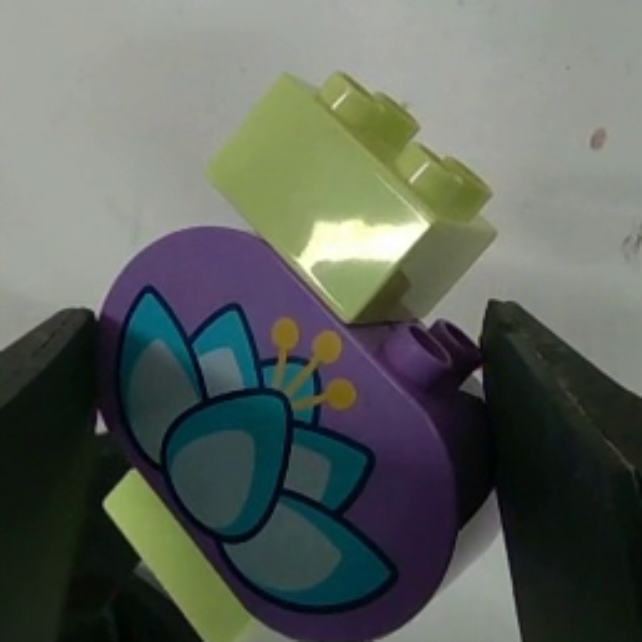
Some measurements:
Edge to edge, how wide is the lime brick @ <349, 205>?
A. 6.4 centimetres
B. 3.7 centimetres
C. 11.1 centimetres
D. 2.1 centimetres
B
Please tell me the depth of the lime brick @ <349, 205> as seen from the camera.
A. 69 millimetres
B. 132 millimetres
B
